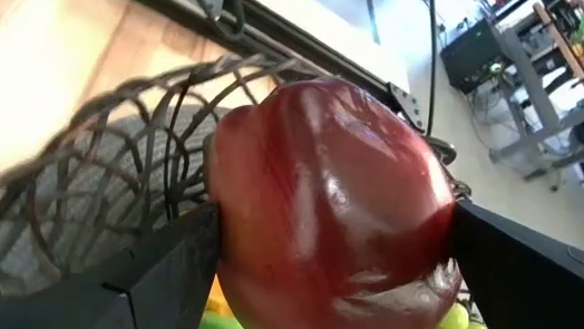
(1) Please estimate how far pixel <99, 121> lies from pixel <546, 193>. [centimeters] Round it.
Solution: ~382 centimeters.
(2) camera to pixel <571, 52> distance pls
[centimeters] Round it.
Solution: ~248 centimeters.
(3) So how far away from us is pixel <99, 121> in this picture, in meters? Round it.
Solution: ~0.22 meters.
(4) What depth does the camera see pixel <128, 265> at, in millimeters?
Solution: ~70 millimeters.
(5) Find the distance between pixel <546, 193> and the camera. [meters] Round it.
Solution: ~3.16 meters.
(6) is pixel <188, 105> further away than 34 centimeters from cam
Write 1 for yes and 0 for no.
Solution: 0
